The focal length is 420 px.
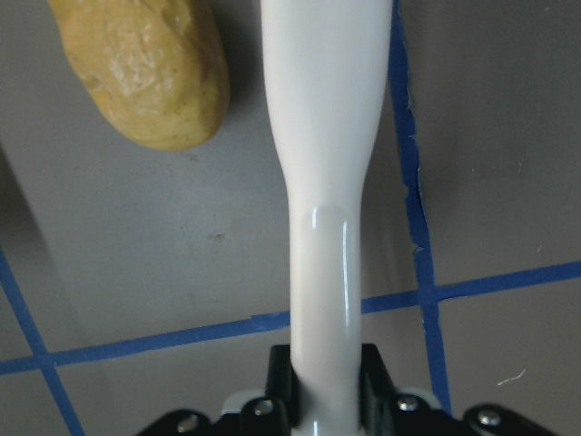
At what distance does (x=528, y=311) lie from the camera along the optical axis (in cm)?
23.3

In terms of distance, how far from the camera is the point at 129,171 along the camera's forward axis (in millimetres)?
219

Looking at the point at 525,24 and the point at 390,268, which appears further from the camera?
the point at 390,268

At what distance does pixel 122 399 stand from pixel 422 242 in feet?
0.68

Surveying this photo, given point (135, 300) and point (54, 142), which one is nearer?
point (54, 142)

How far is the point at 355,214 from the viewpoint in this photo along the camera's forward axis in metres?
0.14

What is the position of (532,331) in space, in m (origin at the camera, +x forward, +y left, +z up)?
(0.237, -0.136, -0.064)

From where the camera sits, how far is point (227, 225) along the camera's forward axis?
226mm

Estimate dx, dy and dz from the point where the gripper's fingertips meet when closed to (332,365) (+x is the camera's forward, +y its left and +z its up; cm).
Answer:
(-2.2, -0.1, 1.0)

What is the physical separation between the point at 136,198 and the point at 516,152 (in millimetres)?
195

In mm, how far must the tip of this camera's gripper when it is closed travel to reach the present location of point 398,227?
93

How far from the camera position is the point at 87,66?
0.518 feet

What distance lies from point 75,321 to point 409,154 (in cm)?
21.2

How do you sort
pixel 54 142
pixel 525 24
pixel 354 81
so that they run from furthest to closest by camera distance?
pixel 54 142, pixel 525 24, pixel 354 81

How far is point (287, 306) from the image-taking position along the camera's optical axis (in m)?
0.24

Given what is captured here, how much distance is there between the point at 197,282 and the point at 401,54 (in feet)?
0.52

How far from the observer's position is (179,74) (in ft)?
0.51

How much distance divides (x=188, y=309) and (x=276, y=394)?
0.439ft

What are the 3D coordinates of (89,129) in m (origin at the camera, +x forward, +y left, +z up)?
(0.213, 0.103, 0.046)

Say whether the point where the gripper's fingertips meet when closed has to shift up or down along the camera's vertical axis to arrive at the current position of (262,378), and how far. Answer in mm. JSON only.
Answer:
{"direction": "down", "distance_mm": 39}

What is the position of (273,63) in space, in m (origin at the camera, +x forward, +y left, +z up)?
(0.134, 0.006, 0.050)

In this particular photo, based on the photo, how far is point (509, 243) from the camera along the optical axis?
0.728ft

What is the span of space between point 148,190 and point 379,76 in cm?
13.9

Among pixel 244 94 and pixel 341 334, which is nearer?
pixel 341 334

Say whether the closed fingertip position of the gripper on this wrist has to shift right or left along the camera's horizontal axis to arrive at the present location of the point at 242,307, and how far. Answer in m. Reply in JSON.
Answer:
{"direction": "left", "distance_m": 0.040}

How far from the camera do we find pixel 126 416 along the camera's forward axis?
270mm

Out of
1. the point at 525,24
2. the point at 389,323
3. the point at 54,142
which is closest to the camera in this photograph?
the point at 525,24
